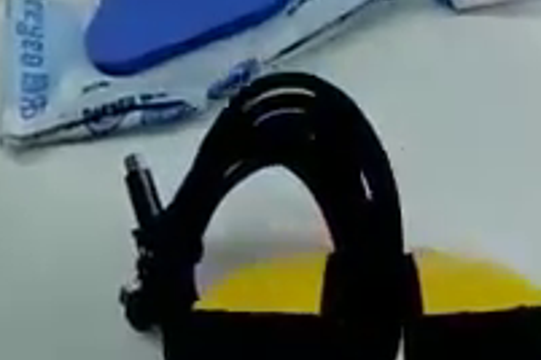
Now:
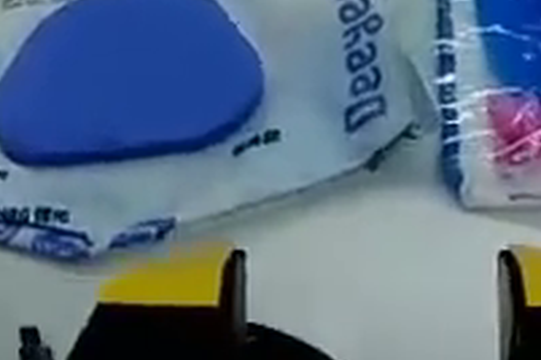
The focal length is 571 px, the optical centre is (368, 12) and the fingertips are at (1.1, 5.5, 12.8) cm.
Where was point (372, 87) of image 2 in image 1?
out of view
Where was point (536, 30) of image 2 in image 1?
out of view
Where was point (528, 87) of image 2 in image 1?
out of view
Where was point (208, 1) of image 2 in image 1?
out of view
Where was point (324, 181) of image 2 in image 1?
[356, 8]
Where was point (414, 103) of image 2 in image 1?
out of view
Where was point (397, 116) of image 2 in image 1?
out of view
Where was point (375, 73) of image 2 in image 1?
out of view
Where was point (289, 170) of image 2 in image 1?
[330, 10]
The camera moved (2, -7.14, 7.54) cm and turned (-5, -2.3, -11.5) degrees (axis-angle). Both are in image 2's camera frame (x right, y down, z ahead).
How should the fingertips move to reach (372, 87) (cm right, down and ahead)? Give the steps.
Same point in image 1: out of view, so can't triangulate
Depth by eye ≈ 17.1 cm
Right of the camera = (x − centre x) × depth / focal length = (372 − 368) × 17.1 / 571 = 0.1 cm
Down from the camera = (y − centre y) × depth / focal length = (87 − 12) × 17.1 / 571 = 2.2 cm
From the fingertips = (right, down, depth) − fingertips = (0.1, 2.2, 17.1) − (1.1, 5.5, 12.8) = (-1.0, -3.3, 4.3) cm
Is that point where the fingertips would close? no
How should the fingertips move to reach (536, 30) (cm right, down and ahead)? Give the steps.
Same point in image 1: out of view, so can't triangulate
Depth by eye ≈ 18.8 cm
Right of the camera ≈ 5.7 cm
Down from the camera ≈ 0.6 cm
From the fingertips = (right, down, depth) − fingertips = (5.7, 0.6, 18.8) − (1.1, 5.5, 12.8) = (4.6, -4.9, 6.0) cm
Is that point where the fingertips would close? no
